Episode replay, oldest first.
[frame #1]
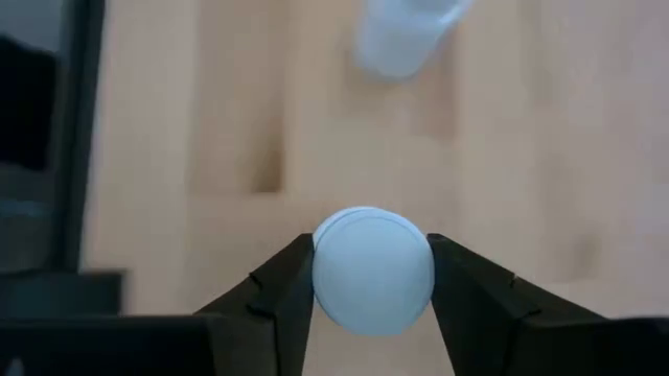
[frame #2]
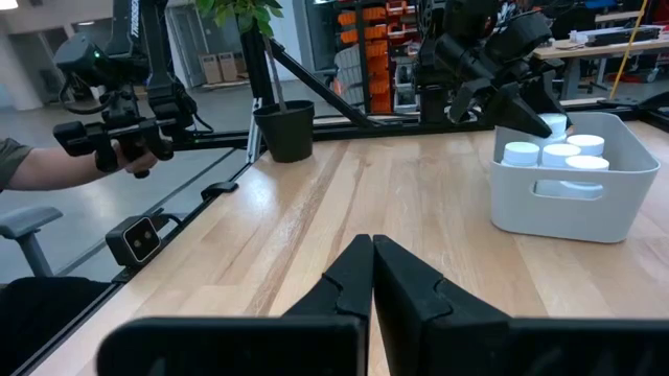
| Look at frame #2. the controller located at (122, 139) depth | 48.7 cm |
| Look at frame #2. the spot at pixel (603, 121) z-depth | 43.0 cm |
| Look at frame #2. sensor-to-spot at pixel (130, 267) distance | 39.7 cm |
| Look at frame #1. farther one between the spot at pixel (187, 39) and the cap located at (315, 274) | the spot at pixel (187, 39) |
